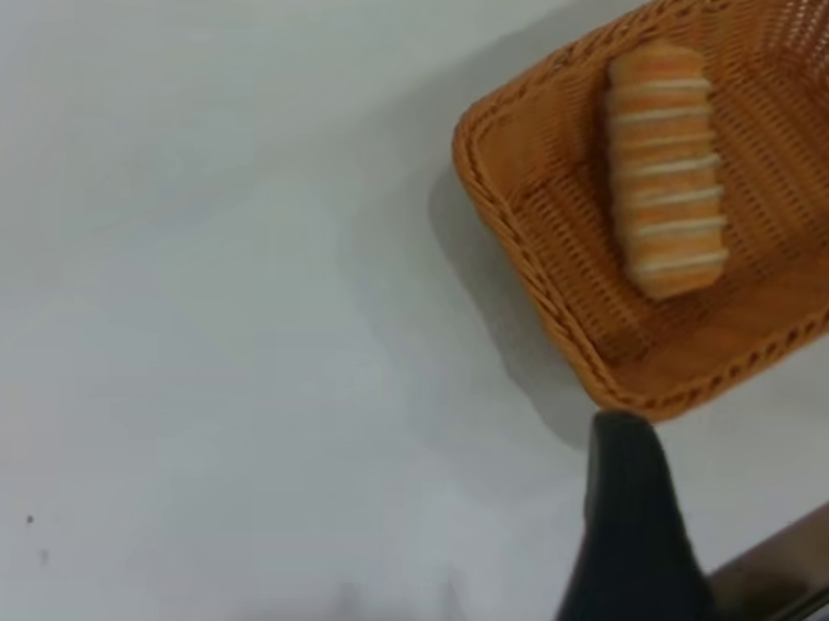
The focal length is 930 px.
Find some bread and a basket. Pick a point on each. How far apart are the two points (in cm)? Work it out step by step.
Bread: at (664, 170), depth ≈ 53.0 cm
Basket: at (541, 208), depth ≈ 56.8 cm
Difference in the image plane ≈ 6.9 cm
Depth difference = 56.8 − 53.0 = 3.8 cm
Straight-line distance = √(difference in the image plane² + depth difference²) = √(6.9² + 3.8²) = 7.9 cm
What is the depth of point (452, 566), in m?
0.481
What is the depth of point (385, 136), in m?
0.574
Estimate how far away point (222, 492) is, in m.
0.490
